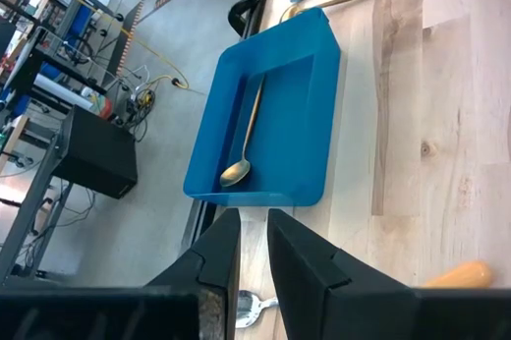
From the camera's view, the blue rectangular bin located at [291, 53] is located, with respect to the hand, on the right.
The blue rectangular bin located at [291, 53] is offset from the spoon located at [252, 305], in the camera's directions, by 0.07 metres to the right, 0.33 metres up and 0.12 metres forward.
